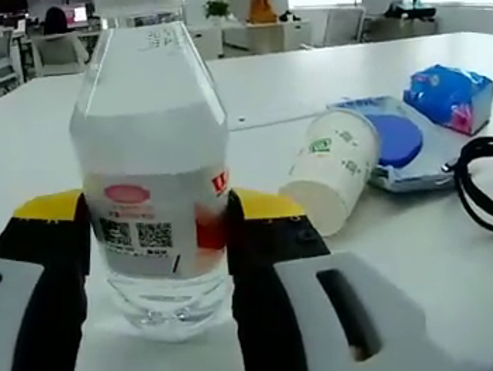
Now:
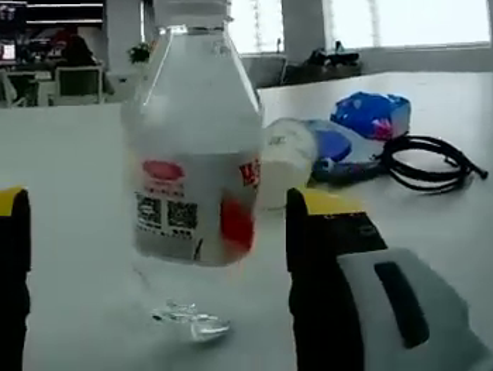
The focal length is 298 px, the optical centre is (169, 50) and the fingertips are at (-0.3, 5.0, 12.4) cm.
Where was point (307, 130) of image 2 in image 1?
[367, 122]
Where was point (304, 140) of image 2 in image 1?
[353, 144]
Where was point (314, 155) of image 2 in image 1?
[371, 162]
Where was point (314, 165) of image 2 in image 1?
[370, 176]
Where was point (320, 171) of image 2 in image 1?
[378, 181]
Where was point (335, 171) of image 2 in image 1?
[396, 186]
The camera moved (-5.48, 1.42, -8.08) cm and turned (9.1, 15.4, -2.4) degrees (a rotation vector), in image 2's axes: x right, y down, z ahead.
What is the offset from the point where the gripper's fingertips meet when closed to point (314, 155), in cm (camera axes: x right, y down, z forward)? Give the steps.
Match in image 1: (371, 162)
Lens distortion: too large to triangulate
Depth by eye ≈ 28.1 cm
Right of the camera ≈ 15.7 cm
Down from the camera ≈ 11.4 cm
From the fingertips = (right, down, depth) - fingertips = (15.7, 11.4, 28.1) - (-0.3, 5.0, 12.4) = (16.0, 6.4, 15.7) cm
Between the fingers? no
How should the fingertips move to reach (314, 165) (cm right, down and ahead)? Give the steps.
Match in image 1: (370, 176)
Lens distortion: too large to triangulate
Depth by eye ≈ 30.4 cm
Right of the camera ≈ 17.2 cm
Down from the camera ≈ 13.6 cm
From the fingertips = (right, down, depth) - fingertips = (17.2, 13.6, 30.4) - (-0.3, 5.0, 12.4) = (17.5, 8.6, 18.0) cm
Between the fingers? no
